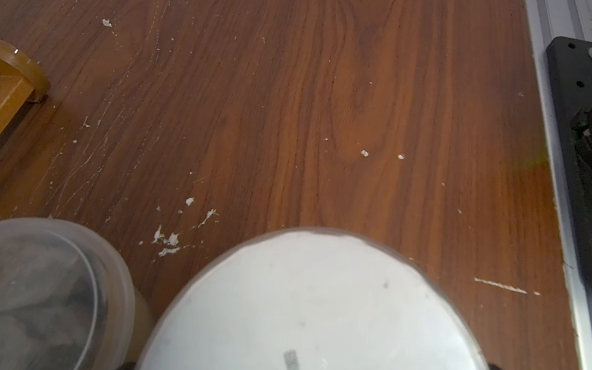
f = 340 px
Operator: What's the distance to the point at (323, 155) from the camera position?
a: 145 millimetres
b: 220 millimetres
c: 335 millimetres
Robot: b: 220 millimetres
Operator: Let me know whether the white-lidded jar at (308, 346) is farther from the camera than 140 millimetres.
a: Yes
b: No
Robot: b: No
Operator: At what distance from the camera does the point at (281, 155) appear?
a: 219 millimetres
b: 139 millimetres
Robot: a: 219 millimetres
Operator: depth from camera for the point at (239, 56)
a: 150 millimetres
b: 423 millimetres
c: 252 millimetres
Robot: c: 252 millimetres
Operator: does the camera sit more than 100 millimetres from the point at (195, 56)
a: Yes
b: No
Robot: a: Yes
Operator: Depth reading at the point at (543, 326)?
a: 476 millimetres
b: 182 millimetres
c: 295 millimetres
d: 113 millimetres
Robot: b: 182 millimetres
Operator: Tell me the distance from the camera to the point at (543, 358).
a: 252 millimetres
b: 176 millimetres
Robot: b: 176 millimetres
Operator: distance from camera to the point at (248, 39)?
a: 1496 millimetres
b: 835 millimetres
c: 260 millimetres
d: 466 millimetres
Robot: c: 260 millimetres
